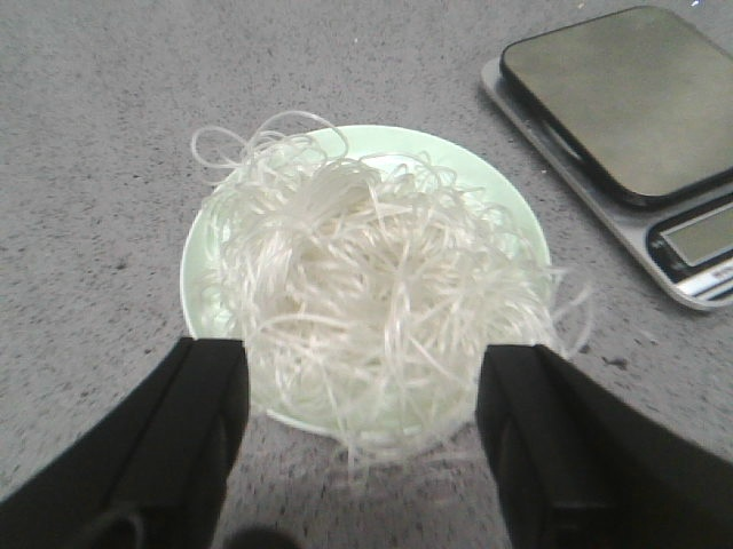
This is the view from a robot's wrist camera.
point <91, 54> depth: 41.1 cm
point <575, 300> depth: 28.9 cm
point <212, 462> depth: 8.5 cm
point <573, 183> depth: 31.2 cm
point <312, 117> depth: 36.9 cm
point <164, 327> depth: 28.0 cm
camera-to-point <134, 72> distance: 39.9 cm
